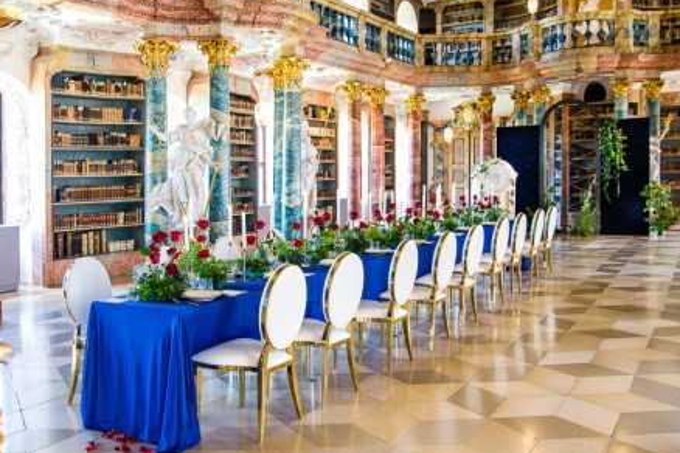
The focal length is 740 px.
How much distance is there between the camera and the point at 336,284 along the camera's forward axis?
490cm

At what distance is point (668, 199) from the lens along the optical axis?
17028 millimetres

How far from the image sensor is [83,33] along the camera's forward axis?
392 inches

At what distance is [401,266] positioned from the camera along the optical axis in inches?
228

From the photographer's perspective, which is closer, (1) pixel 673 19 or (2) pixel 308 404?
(2) pixel 308 404

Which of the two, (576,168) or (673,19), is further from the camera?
(576,168)

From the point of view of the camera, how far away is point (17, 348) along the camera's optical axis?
21.6ft

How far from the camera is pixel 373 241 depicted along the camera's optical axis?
7.53 metres

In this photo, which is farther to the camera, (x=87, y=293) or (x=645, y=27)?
(x=645, y=27)

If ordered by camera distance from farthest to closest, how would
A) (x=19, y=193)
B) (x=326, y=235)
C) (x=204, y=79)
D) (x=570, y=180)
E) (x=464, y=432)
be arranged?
(x=570, y=180), (x=204, y=79), (x=19, y=193), (x=326, y=235), (x=464, y=432)

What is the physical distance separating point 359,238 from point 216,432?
124 inches

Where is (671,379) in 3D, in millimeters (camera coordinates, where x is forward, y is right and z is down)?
(5455, 2427, 1119)

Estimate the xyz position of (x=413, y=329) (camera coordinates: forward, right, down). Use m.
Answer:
(7.35, 0.73, 1.02)

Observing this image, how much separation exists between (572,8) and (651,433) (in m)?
15.2

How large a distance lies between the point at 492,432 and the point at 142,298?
223cm

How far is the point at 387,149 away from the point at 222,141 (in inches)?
406

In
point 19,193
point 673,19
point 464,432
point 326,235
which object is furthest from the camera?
point 673,19

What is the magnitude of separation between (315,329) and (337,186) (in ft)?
40.2

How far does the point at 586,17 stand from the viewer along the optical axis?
1621cm

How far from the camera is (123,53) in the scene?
37.0ft

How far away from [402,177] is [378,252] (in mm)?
13306

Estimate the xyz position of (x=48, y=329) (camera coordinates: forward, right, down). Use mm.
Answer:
(7398, -2933, 1040)

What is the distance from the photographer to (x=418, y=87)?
1740 cm
